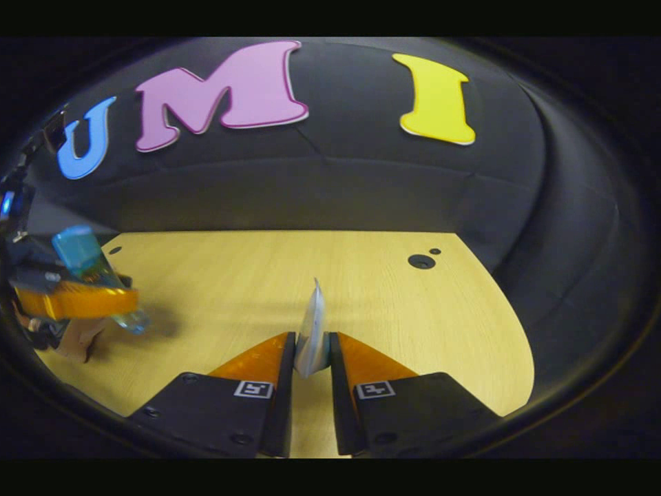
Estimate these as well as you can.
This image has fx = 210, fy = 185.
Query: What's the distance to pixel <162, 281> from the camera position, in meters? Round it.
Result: 0.31 meters
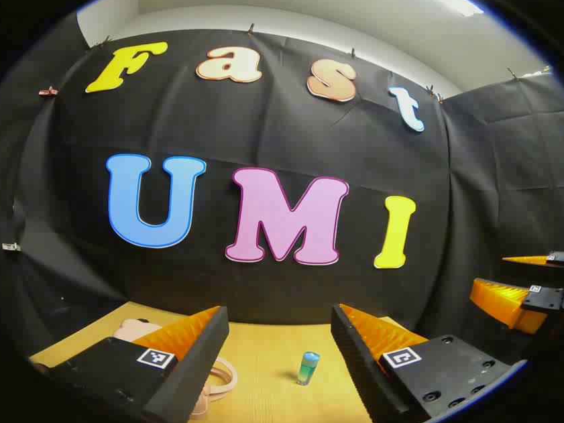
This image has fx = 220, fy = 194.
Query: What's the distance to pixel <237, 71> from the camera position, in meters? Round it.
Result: 0.64 meters
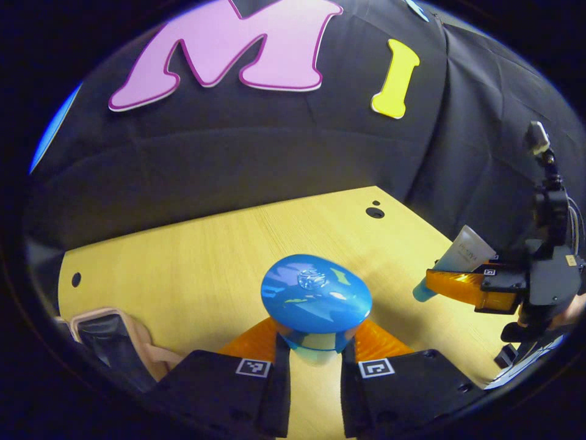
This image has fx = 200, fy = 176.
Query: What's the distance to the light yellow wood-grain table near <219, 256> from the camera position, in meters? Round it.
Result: 0.37 meters
